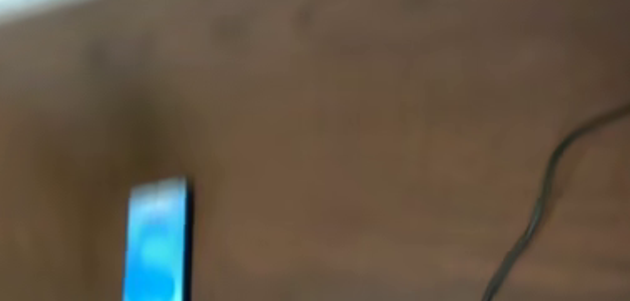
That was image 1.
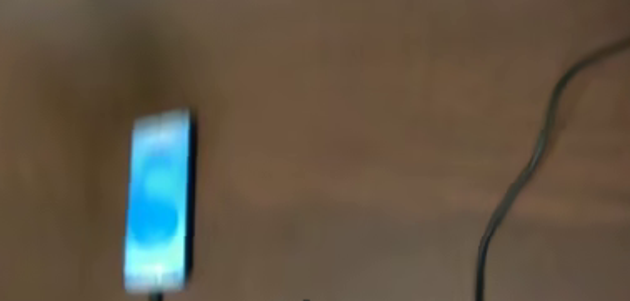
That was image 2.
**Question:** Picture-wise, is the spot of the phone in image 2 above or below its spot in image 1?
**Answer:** above

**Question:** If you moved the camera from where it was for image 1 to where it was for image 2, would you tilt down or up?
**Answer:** down

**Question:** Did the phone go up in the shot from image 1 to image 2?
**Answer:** yes

